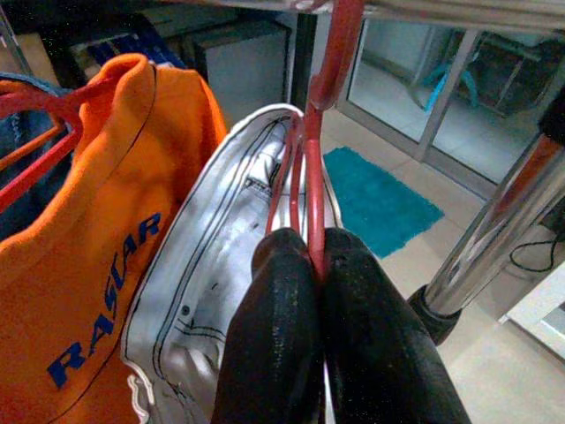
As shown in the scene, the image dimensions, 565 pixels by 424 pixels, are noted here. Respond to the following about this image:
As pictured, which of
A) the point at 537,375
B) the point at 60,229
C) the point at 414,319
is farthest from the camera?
the point at 537,375

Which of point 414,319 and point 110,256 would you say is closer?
point 414,319

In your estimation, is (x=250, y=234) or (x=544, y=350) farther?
(x=544, y=350)

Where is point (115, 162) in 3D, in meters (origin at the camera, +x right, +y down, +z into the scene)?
(-0.091, -0.025, 0.192)

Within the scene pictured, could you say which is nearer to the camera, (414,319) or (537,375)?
(414,319)

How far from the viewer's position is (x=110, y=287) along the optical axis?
222 millimetres

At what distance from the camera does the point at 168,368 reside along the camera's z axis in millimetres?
189

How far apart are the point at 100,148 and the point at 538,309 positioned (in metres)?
1.031

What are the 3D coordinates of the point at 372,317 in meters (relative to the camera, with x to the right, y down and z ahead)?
(0.015, 0.019, 0.062)

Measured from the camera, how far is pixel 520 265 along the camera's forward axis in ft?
3.654

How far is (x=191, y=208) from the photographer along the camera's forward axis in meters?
0.183

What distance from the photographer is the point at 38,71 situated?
33.87 inches

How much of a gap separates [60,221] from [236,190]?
8.3 centimetres

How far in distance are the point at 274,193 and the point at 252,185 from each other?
0.013 metres

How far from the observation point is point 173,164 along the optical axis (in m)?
0.241

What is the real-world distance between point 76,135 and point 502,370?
1095 millimetres

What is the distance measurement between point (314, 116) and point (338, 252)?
34mm

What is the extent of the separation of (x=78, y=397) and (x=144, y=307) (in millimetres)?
111

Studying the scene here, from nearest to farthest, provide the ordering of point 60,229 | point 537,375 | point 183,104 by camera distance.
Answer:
1. point 60,229
2. point 183,104
3. point 537,375

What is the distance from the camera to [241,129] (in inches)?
7.04

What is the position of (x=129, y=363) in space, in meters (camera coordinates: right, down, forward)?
(-0.085, 0.086, 0.196)

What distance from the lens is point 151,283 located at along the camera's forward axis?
19.2 centimetres

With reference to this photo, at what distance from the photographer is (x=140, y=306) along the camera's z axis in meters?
0.191
